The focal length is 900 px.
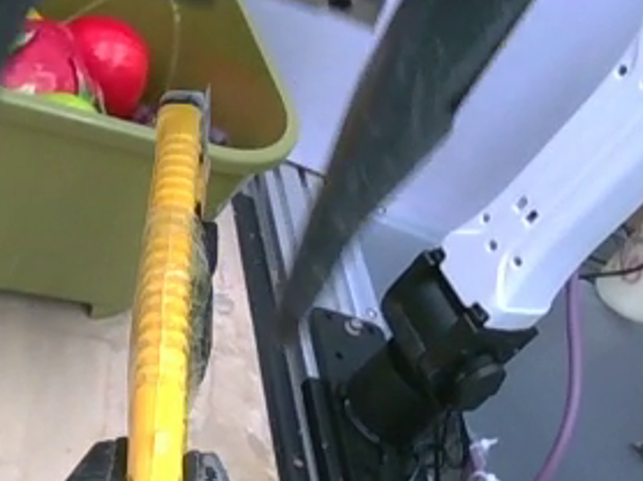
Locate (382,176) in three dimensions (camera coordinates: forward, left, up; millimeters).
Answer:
(166, -10, 11)

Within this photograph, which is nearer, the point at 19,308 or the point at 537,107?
the point at 19,308

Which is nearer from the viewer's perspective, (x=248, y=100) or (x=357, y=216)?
(x=357, y=216)

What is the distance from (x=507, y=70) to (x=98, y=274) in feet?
1.511

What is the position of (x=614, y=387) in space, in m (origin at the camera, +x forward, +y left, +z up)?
(0.923, -0.287, -0.147)

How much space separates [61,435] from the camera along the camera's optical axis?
0.501 m

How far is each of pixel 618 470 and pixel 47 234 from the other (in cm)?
55.9

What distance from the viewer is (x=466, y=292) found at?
1.833ft

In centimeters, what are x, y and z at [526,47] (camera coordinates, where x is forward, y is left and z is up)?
(83.6, -17.7, 16.8)

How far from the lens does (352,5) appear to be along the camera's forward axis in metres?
0.215

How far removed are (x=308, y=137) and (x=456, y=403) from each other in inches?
13.85

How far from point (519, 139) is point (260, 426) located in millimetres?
436

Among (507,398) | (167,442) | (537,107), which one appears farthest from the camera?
(537,107)

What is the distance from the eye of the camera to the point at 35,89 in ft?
1.773

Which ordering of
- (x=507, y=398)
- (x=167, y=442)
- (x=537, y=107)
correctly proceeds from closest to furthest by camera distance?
(x=167, y=442)
(x=507, y=398)
(x=537, y=107)

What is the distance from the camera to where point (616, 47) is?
2.800ft

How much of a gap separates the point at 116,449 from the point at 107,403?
1.392 feet

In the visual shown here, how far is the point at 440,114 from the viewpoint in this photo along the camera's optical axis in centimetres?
16.5

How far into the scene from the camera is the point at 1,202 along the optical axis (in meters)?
0.469

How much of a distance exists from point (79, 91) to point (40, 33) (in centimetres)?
4.7

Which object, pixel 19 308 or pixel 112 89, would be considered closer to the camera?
pixel 19 308

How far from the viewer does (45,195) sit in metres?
0.475

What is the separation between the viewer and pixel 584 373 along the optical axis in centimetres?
90.5
